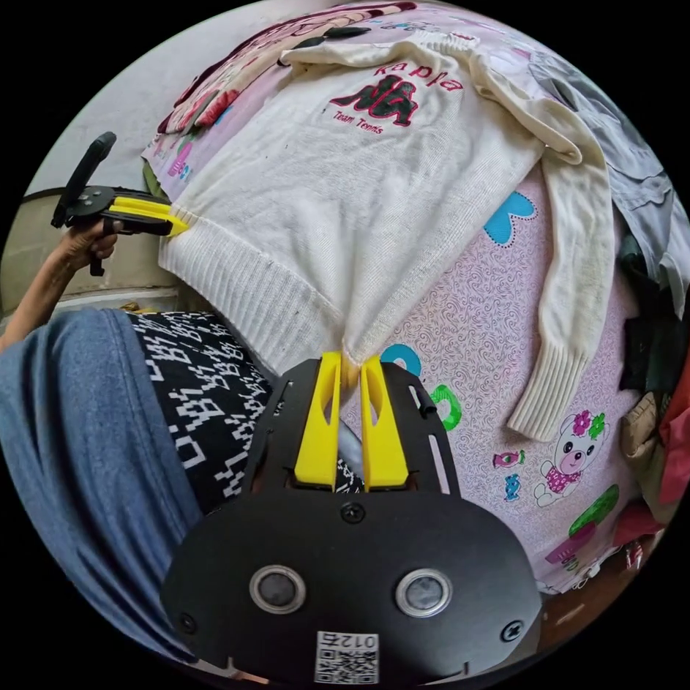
Prompt: What's the range from the camera to the sweater at column 361, row 193 (inches)?
Response: 8.9 inches

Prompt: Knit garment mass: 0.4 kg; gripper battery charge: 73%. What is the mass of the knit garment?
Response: The knit garment has a mass of 0.4 kg.

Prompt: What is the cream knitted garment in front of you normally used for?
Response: It is worn on the upper body to keep warm.

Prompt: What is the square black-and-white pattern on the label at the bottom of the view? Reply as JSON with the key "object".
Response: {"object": "QR code"}

Prompt: What's the camera depth reading for the spot at column 331, row 268 (inches)?
Response: 9.7 inches

Prompt: how far is the spot at column 261, row 225 from the spot at column 442, row 318 in real life
I need it in inches.
Response: 11.8 inches

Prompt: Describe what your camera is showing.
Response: A cream knit garment is spread out on a pink patterned cover, with its hem held by yellow-tipped grippers and other clothes lying nearby.

